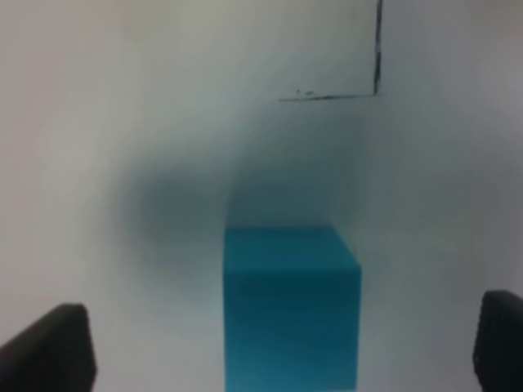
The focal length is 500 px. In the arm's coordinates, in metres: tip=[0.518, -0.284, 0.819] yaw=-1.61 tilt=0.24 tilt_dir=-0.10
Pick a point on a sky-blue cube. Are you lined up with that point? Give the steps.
Sky-blue cube: pixel (290, 293)
Going straight down, the gripper lands at: (268, 292)
Error right in the picture ≈ 0.006 m
Error up in the picture ≈ 0.000 m
Picture right, in the arm's axes = (cos(yaw), sin(yaw)) = (cos(-1.61), sin(-1.61)) = (-0.039, -0.999)
Picture up, in the arm's axes = (-sin(yaw), cos(yaw)) = (0.999, -0.039)
Move = error right * picture right + error up * picture up = 0.006 * (-0.039, -0.999) + 0.000 * (0.999, -0.039) = (0.000, -0.006) m
New position = tip + move = (0.518, -0.284) + (0.000, -0.006) = (0.518, -0.290) m
Length of the move = sqrt(0.000^2 + (-0.006)^2) = 0.006 m
Lined up (within 0.02 m)? 0.006 < 0.02, so yes
